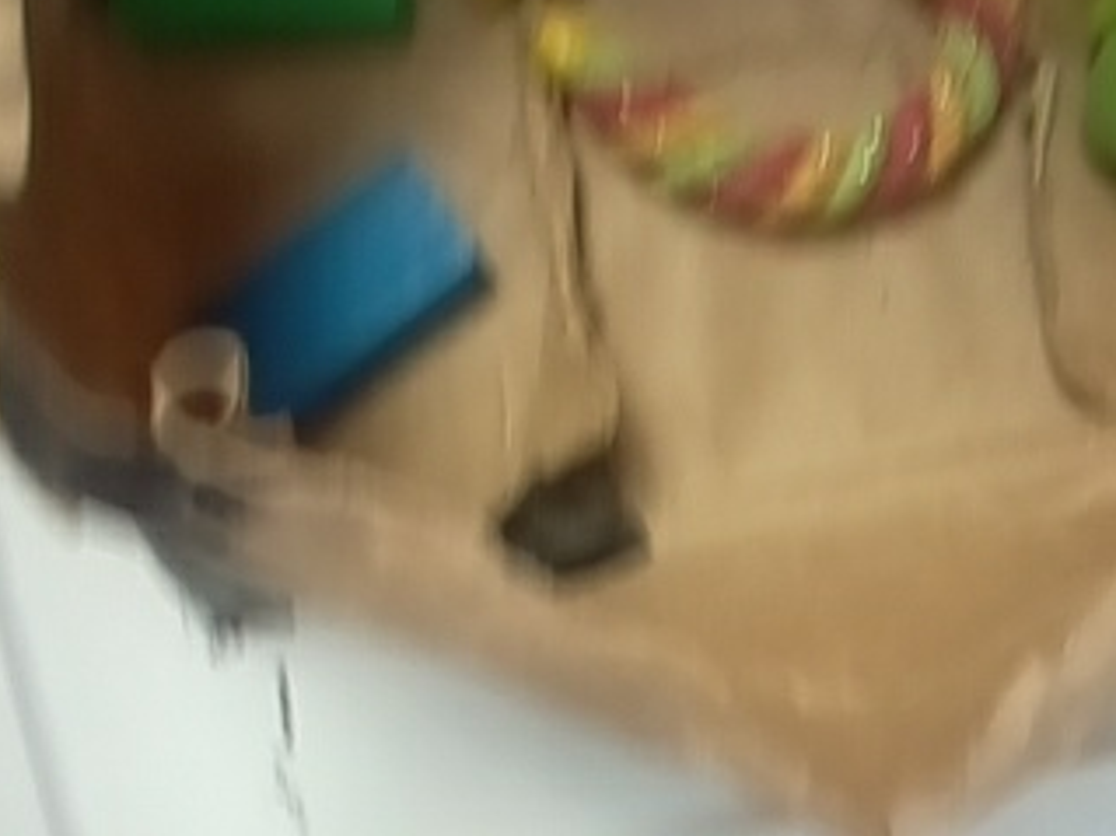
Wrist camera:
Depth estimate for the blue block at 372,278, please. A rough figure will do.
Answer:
About 27 cm
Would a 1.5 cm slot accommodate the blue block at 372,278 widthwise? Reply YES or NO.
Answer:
NO
